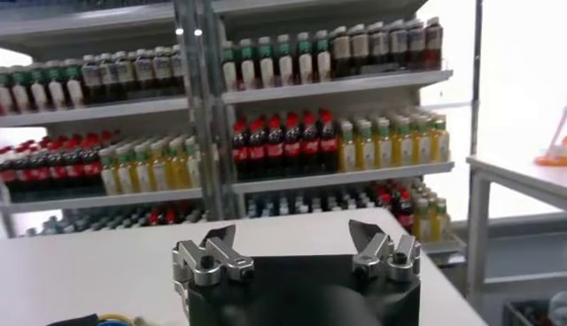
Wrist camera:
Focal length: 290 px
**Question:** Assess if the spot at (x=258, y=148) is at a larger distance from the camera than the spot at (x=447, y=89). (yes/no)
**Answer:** no

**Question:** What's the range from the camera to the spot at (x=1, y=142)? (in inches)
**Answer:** I'd say 72.1 inches.

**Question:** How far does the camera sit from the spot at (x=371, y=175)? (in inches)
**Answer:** 45.1 inches or so.

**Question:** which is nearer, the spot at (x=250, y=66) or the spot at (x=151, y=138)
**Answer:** The spot at (x=250, y=66) sits closer.

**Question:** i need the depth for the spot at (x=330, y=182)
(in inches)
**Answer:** 45.5 inches or so.

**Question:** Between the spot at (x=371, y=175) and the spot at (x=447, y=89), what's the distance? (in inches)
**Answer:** My estimate is 28.0 inches.

